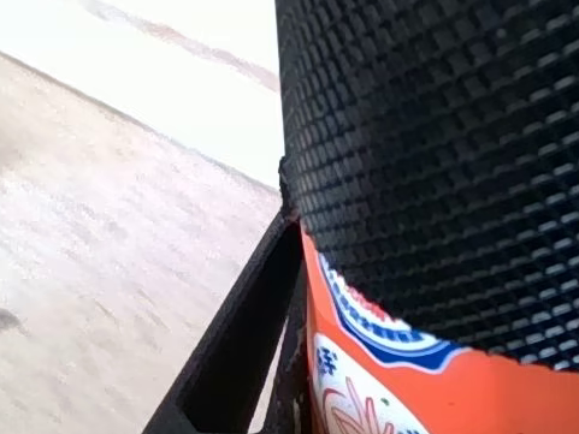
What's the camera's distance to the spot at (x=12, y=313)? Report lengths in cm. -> 27.0
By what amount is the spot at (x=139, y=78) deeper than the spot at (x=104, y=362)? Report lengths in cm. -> 8.4
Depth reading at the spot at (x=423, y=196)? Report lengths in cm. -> 6.2
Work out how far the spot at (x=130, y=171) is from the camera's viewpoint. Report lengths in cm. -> 32.5
